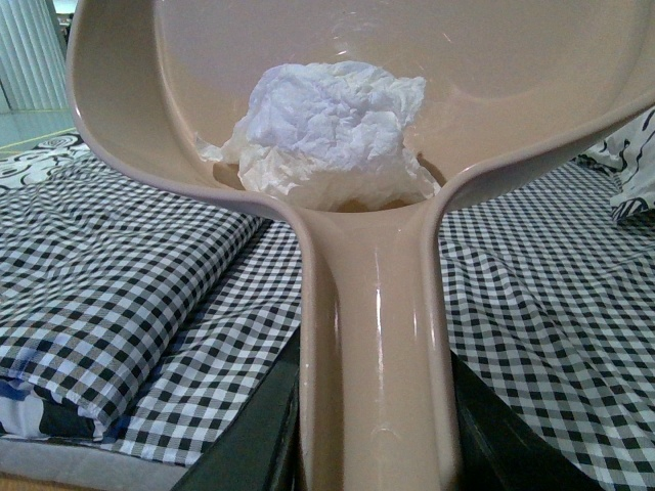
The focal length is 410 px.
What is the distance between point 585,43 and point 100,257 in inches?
21.20

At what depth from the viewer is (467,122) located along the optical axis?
16.1 cm

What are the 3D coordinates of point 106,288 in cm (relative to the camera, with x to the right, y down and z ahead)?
(-24.3, 4.2, 44.8)

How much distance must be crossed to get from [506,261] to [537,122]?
54.9 cm

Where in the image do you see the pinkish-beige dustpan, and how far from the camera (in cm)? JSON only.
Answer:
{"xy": [512, 61], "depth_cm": 16.3}

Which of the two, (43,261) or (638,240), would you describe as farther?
(638,240)

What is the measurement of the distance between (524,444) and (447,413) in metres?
0.012

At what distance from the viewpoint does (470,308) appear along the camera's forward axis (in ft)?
1.746

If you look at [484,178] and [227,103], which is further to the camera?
[227,103]

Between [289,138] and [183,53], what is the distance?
0.100 metres

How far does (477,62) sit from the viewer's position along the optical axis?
16.6 centimetres

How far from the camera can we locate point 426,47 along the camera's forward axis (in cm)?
17.0

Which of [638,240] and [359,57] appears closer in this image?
[359,57]

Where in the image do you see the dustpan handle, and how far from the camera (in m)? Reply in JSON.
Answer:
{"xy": [374, 339], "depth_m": 0.082}

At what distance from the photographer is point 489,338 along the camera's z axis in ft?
1.578

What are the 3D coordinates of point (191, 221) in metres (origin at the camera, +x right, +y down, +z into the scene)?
(-0.209, -0.046, 0.630)

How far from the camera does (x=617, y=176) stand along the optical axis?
1.050 meters

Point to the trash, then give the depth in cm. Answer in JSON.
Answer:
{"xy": [328, 127], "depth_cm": 12.9}

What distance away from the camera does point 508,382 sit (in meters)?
0.418

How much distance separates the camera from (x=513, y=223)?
0.807m
